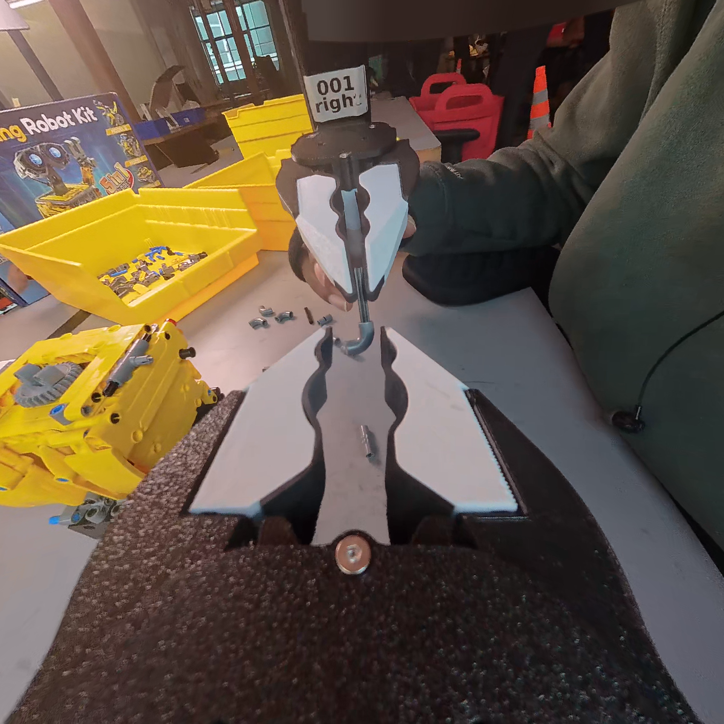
**From where this photo was taken, how far away is the spot at pixel 4,414?
Options: 13.3 inches | 6.2 inches**
6.2 inches

**How far is the spot at pixel 45,38 from where the picture was taken?
Options: 106.8 inches | 320.2 inches | 184.9 inches**
106.8 inches

**which of the spot at pixel 10,703 and the spot at pixel 192,174 does the camera see from farther away
Options: the spot at pixel 10,703 | the spot at pixel 192,174**
the spot at pixel 192,174

**How far back from the lens is the spot at pixel 513,69?
Options: 36.7 inches | 73.4 inches | 146.9 inches**
36.7 inches

**Depth comparison between the spot at pixel 108,340 and the spot at pixel 117,167: which is farther?
Options: the spot at pixel 117,167 | the spot at pixel 108,340**
the spot at pixel 117,167

**How far is the spot at pixel 513,69 away from the spot at pixel 10,703?
Options: 57.8 inches | 223.2 inches | 113.6 inches**
57.8 inches

**Say how far the spot at pixel 192,174 is from the spot at pixel 45,38.
Options: 101.5 inches | 153.6 inches**
153.6 inches

**Please determine how far apart the spot at pixel 117,167 and the spot at pixel 108,340 are.
Options: 14.9 inches | 22.4 inches**
22.4 inches

